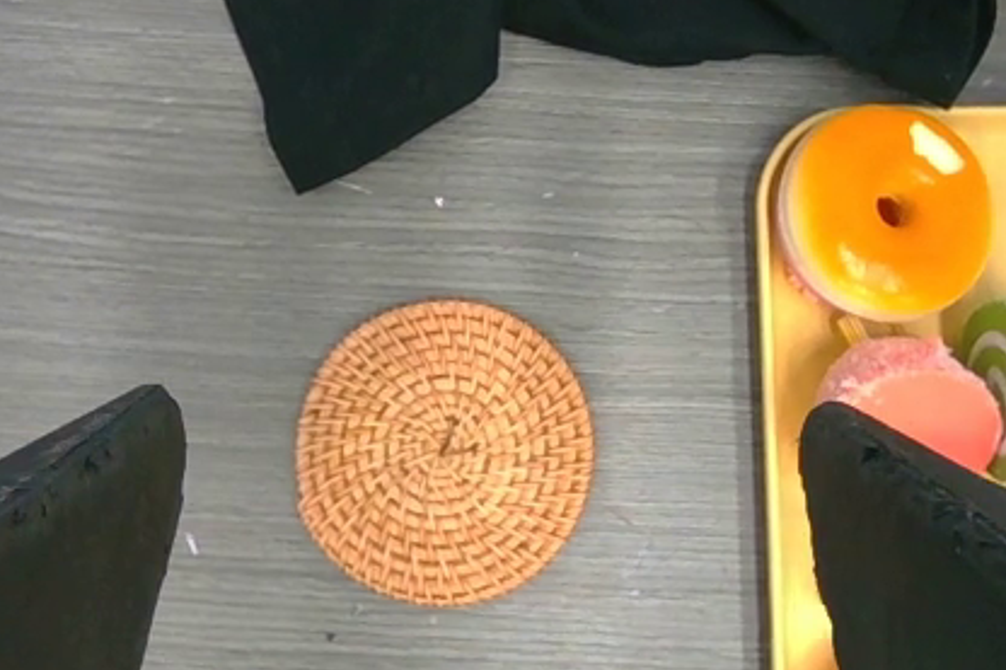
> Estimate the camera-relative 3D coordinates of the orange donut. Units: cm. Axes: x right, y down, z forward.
(12.2, -2.7, 33.3)
